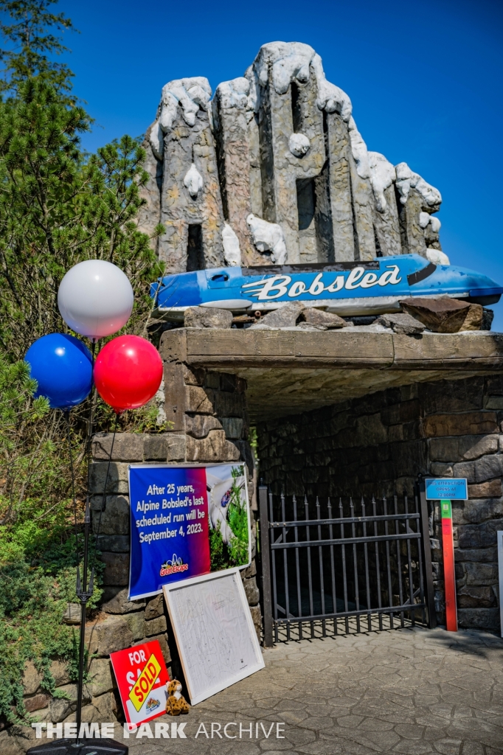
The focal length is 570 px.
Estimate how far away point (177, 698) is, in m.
3.77
